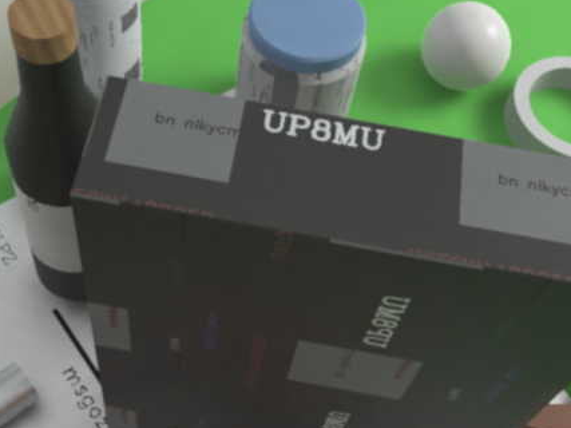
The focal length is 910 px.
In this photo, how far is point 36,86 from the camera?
0.43 metres

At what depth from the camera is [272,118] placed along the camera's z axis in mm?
328

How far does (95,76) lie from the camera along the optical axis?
59.2 cm

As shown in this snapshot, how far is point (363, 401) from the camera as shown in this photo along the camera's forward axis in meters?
0.42

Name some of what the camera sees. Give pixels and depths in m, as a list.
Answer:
- jar (301, 46): 0.587 m
- ball (466, 46): 0.670 m

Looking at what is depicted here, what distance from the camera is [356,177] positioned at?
1.046 ft

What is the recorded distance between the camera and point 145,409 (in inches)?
18.56

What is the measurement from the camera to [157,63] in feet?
2.31

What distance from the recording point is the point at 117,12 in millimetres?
554
